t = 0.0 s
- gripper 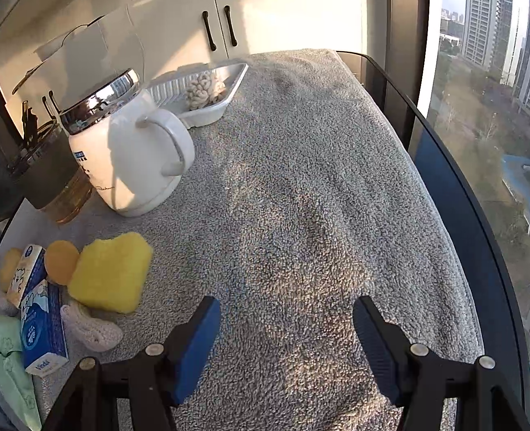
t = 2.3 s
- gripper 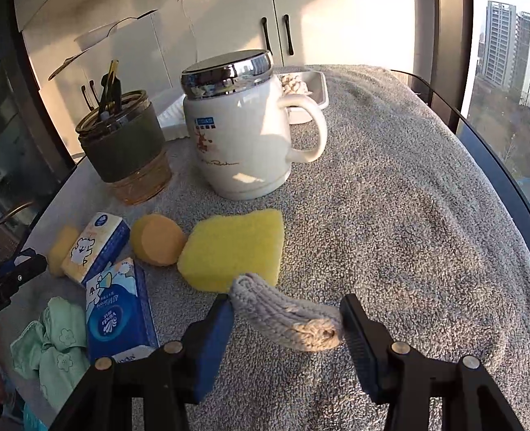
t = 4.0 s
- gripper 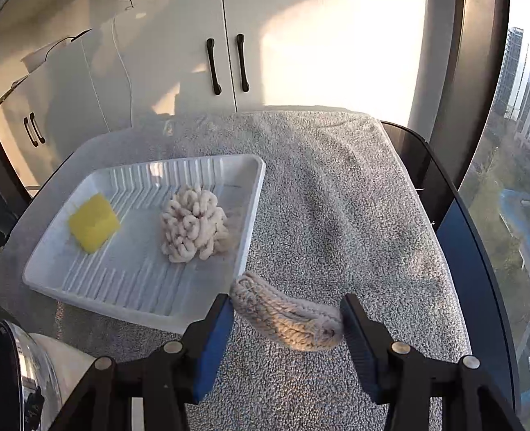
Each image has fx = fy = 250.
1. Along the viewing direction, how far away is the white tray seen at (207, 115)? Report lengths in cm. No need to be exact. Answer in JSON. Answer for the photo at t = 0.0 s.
{"estimate_cm": 28}
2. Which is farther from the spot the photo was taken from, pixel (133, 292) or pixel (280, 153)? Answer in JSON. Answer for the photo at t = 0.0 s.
{"estimate": "pixel (280, 153)"}
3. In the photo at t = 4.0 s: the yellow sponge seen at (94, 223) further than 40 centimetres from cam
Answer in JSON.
{"estimate": false}
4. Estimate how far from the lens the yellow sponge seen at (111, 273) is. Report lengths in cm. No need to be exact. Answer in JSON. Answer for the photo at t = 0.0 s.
{"estimate_cm": 15}
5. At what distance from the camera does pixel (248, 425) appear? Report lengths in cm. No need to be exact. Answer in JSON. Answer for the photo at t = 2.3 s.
{"estimate_cm": 10}
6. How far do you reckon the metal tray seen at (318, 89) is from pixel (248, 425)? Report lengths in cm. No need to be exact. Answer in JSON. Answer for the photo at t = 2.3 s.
{"estimate_cm": 40}
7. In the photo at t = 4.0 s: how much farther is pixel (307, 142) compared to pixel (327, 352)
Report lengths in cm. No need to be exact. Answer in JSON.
{"estimate_cm": 19}
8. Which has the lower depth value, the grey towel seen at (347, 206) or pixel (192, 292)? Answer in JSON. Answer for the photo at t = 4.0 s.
{"estimate": "pixel (192, 292)"}
